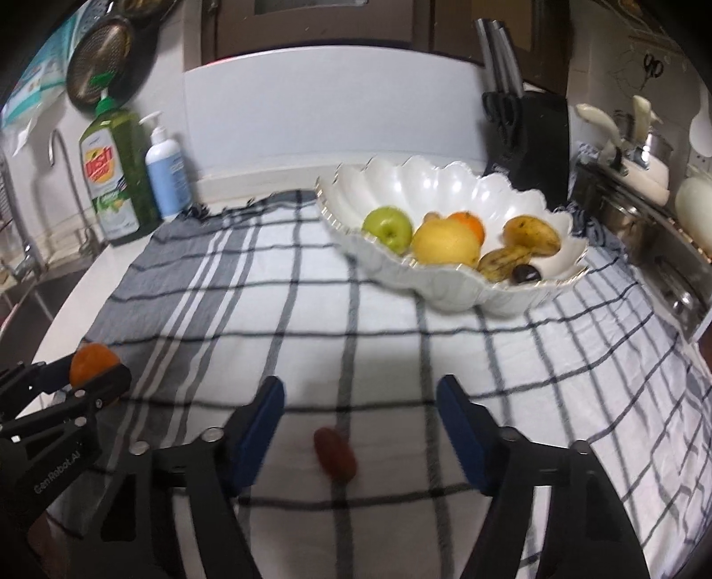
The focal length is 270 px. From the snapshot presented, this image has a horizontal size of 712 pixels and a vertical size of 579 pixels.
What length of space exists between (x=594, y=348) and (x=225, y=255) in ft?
1.317

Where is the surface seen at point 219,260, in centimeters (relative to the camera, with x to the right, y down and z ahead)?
(-15.6, -5.0, 27.3)

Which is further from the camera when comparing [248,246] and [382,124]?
[382,124]

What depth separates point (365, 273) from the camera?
0.851 ft

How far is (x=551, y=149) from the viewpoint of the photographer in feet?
0.970

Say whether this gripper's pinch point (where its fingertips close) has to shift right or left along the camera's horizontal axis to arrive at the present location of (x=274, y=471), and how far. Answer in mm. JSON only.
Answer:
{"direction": "left", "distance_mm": 49}

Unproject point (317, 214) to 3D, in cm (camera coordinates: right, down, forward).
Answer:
(-5.4, -11.8, 33.9)

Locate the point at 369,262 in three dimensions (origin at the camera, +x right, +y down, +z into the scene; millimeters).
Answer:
(7, -31, 198)

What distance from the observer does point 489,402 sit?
0.162 m

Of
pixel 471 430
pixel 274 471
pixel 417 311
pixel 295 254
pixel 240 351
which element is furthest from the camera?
pixel 295 254

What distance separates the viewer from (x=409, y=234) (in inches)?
9.44

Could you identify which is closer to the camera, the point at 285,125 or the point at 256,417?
the point at 256,417

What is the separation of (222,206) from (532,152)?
0.490m

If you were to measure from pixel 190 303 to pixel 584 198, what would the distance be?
0.679 metres

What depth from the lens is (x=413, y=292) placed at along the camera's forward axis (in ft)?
0.787

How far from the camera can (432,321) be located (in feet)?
0.708

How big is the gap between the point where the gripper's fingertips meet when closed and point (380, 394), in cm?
4.6

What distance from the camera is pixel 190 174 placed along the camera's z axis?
1.219ft

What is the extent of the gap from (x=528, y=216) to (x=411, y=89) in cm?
28.3

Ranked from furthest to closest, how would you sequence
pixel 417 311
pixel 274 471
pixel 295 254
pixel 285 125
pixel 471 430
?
pixel 285 125 → pixel 295 254 → pixel 417 311 → pixel 274 471 → pixel 471 430

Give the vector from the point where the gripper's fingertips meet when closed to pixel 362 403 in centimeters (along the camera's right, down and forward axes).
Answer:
(0.0, 2.4, 3.4)

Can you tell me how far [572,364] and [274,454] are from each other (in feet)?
0.785

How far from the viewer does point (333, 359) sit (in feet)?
0.615

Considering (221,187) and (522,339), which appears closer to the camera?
(522,339)

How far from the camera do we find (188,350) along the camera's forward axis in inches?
7.29

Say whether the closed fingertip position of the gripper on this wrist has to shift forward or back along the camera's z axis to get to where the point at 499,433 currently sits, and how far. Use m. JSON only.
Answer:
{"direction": "back", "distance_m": 0.061}

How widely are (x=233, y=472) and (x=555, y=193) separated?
529 millimetres
